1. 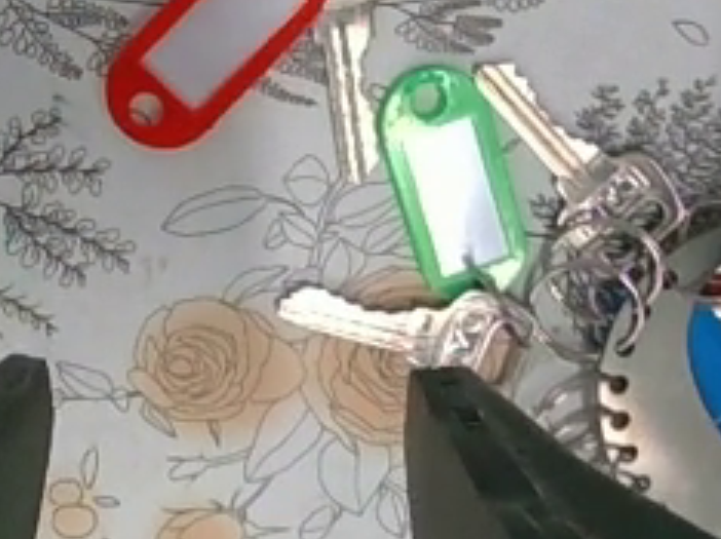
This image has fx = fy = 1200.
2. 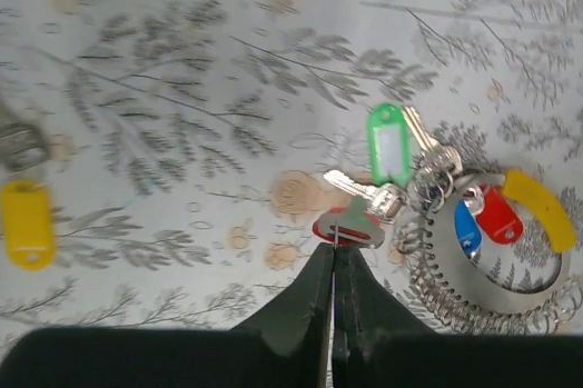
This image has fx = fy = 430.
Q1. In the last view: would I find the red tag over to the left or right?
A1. right

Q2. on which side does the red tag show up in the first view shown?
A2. left

